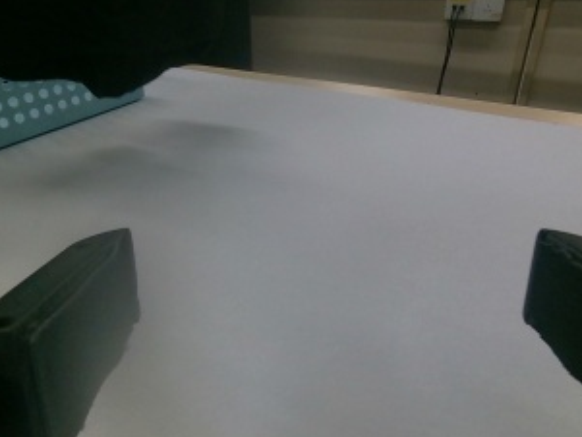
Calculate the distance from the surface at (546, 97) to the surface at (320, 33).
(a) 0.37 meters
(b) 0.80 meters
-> b
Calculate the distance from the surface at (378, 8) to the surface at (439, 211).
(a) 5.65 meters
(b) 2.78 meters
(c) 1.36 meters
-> c
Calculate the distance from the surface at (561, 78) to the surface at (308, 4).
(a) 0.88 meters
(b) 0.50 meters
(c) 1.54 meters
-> a
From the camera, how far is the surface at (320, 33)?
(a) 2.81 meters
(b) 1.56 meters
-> b
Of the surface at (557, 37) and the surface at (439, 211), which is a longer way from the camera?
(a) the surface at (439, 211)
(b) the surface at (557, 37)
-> b
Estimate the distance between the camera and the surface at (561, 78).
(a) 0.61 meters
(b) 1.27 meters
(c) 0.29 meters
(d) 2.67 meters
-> b
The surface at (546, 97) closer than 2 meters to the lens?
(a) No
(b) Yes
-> b
